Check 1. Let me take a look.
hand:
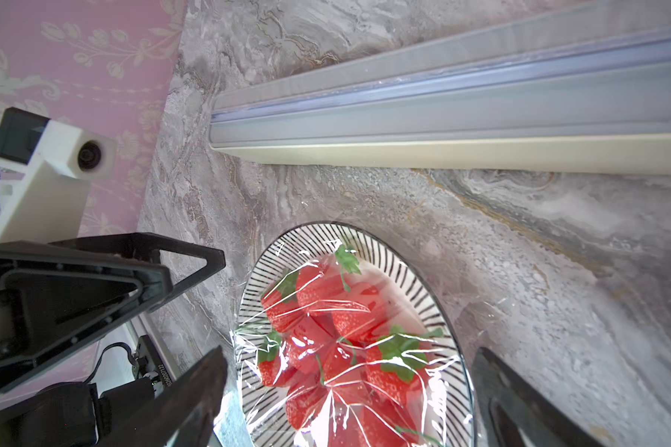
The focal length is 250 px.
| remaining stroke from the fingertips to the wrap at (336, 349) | 5 centimetres |
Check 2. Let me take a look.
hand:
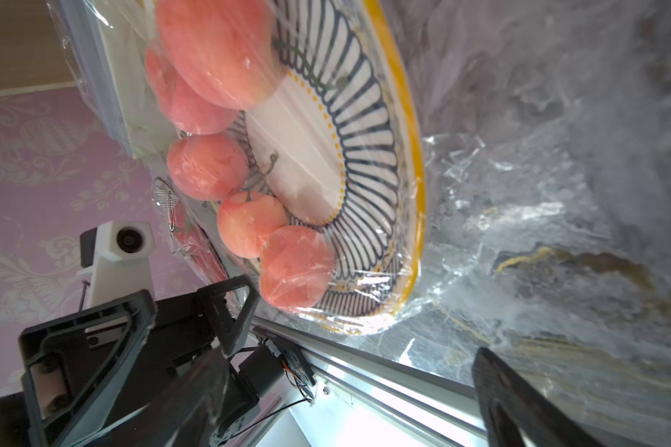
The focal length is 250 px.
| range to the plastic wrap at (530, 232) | 9 centimetres |
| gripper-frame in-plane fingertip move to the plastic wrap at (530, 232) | right: 7 centimetres / up: 4 centimetres |
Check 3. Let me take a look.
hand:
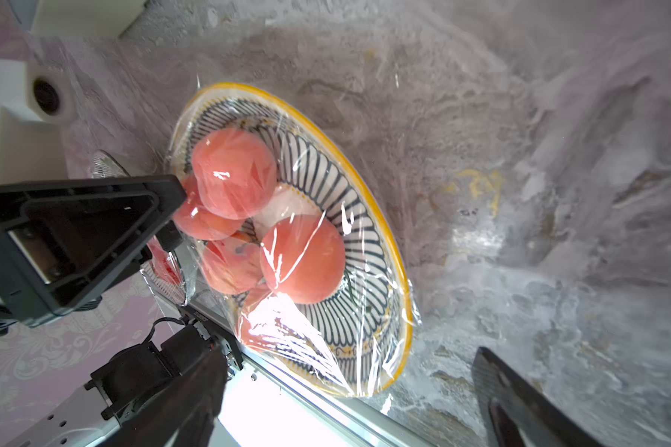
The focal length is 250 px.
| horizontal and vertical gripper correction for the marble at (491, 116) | right: 6 centimetres / up: 8 centimetres |
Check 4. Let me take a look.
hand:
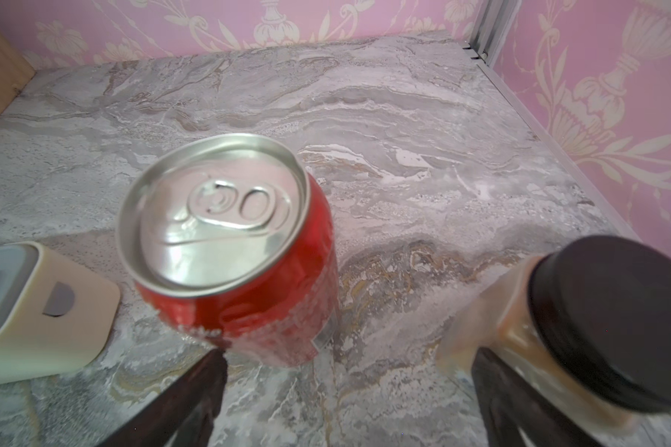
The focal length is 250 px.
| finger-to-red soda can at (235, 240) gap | 6 centimetres |
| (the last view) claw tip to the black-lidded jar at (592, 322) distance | 7 centimetres |
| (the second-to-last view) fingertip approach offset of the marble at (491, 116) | 4 centimetres |
